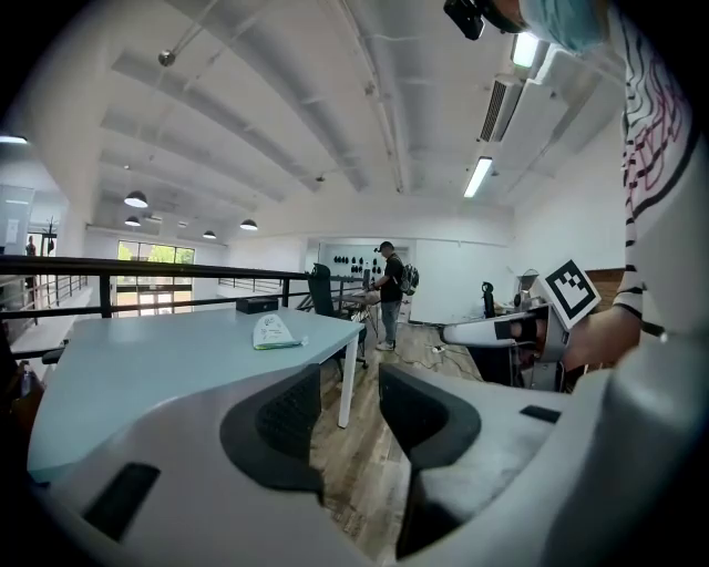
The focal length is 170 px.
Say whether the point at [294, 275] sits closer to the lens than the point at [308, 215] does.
yes
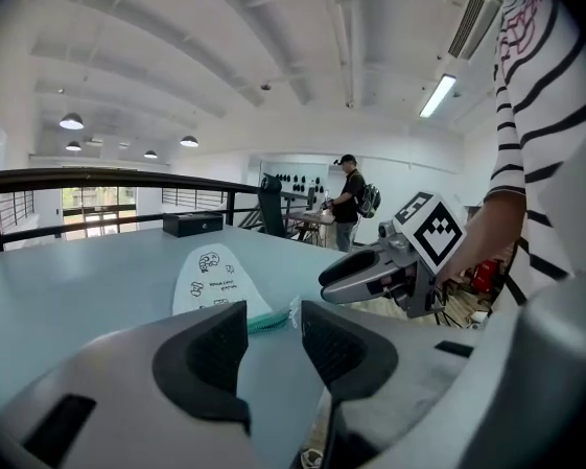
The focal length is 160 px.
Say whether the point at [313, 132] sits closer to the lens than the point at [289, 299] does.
no
